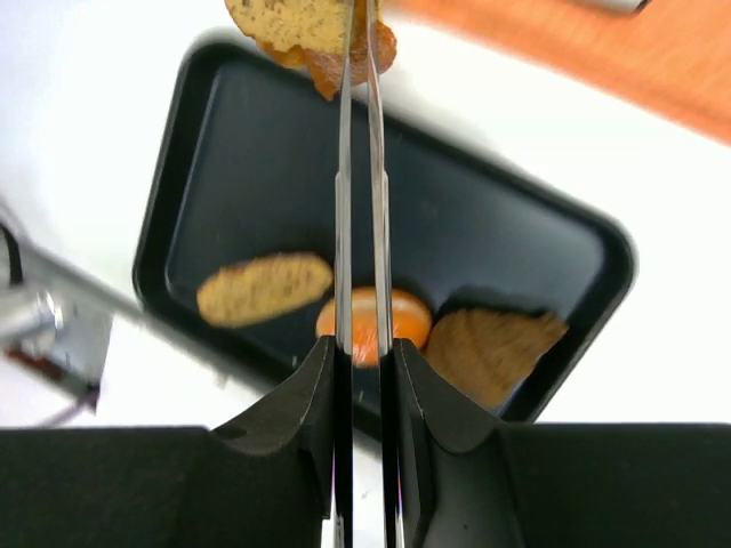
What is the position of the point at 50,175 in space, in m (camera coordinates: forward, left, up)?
(0.406, 0.295, 0.095)

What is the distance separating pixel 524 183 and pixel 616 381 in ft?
0.520

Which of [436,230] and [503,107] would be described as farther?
[436,230]

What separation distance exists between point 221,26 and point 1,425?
51.5cm

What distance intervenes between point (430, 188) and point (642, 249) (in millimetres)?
145

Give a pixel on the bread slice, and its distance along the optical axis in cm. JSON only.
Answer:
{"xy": [299, 25], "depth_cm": 19.6}

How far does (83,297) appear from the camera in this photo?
16.81 inches

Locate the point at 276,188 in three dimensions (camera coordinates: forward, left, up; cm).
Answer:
(34.9, 7.5, 7.0)

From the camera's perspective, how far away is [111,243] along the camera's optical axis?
1.344 ft

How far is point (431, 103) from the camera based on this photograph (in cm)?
30.2

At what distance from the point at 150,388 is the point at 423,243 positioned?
308 mm

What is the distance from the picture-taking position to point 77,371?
459 mm

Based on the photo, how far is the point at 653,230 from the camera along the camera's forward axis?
0.286 m

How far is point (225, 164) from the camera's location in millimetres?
355

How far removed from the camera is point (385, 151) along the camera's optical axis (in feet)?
1.043

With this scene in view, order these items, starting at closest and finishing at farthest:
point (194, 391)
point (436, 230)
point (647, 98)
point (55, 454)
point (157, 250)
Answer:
point (55, 454) → point (647, 98) → point (436, 230) → point (157, 250) → point (194, 391)

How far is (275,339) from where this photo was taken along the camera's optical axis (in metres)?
0.389

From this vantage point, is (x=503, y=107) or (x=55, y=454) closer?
(x=55, y=454)
